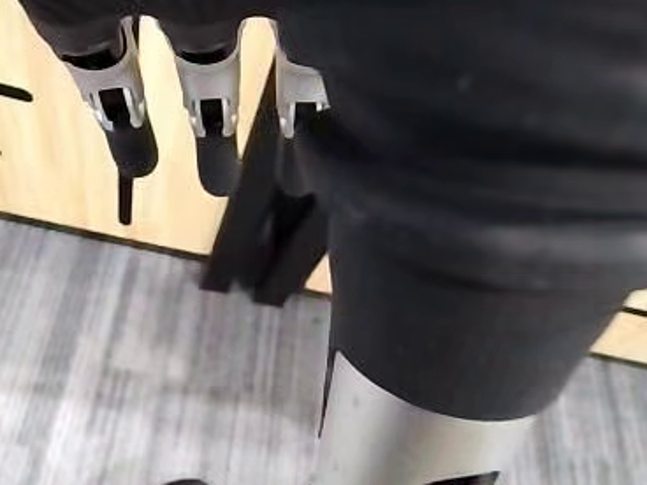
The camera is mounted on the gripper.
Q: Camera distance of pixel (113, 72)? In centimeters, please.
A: 14.2
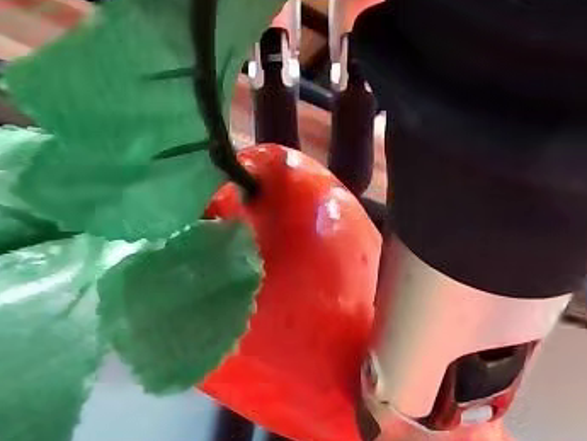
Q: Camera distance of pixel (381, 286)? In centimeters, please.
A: 9.1
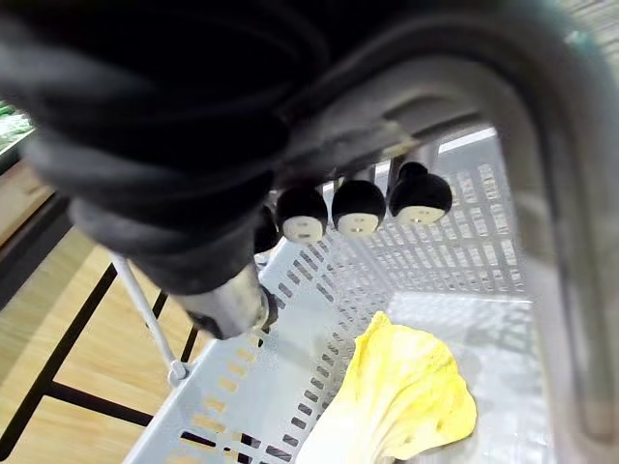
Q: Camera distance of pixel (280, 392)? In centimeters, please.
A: 26.0
